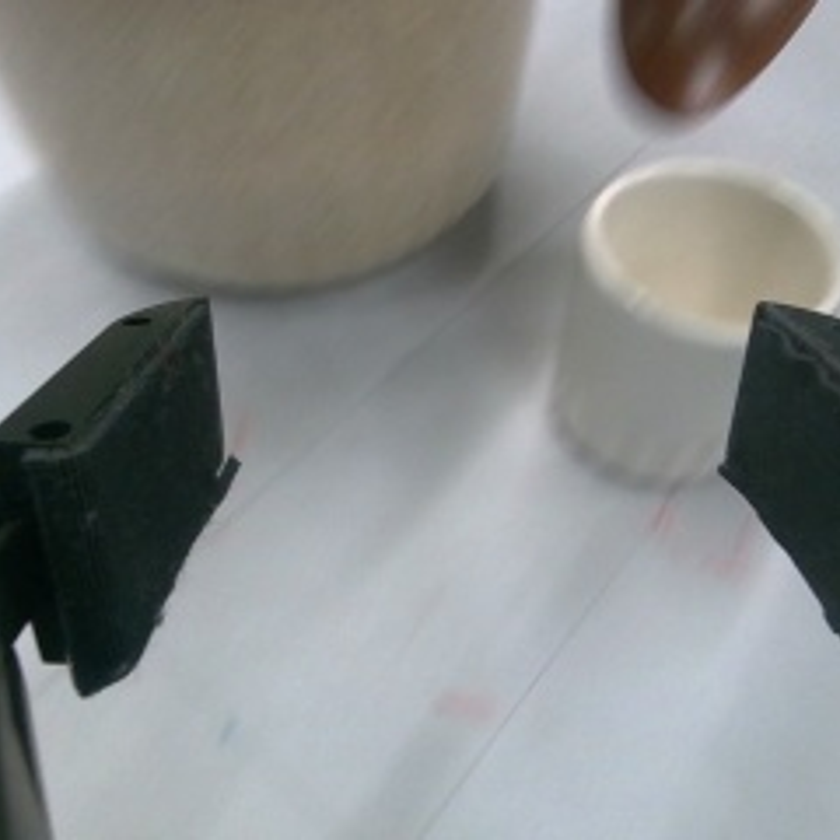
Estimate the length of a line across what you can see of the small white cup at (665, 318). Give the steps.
True size ≈ 8.9 cm
Edge pixels: (573, 440), (774, 176)
Size in pixels = sqrt((774 - 573)^2 + (440 - 176)^2) = 332 px
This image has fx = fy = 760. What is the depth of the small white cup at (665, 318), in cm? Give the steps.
Distance from the camera = focal length * true size / size in pixels = 760 * 8.9 / 332 = 20.4 cm
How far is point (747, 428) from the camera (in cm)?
10.6
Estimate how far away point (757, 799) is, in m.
0.18
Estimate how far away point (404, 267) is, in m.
0.27
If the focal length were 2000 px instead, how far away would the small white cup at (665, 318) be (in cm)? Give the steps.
Distance from the camera = focal length * true size / size in pixels = 2000 * 8.9 / 332 = 53.6 cm
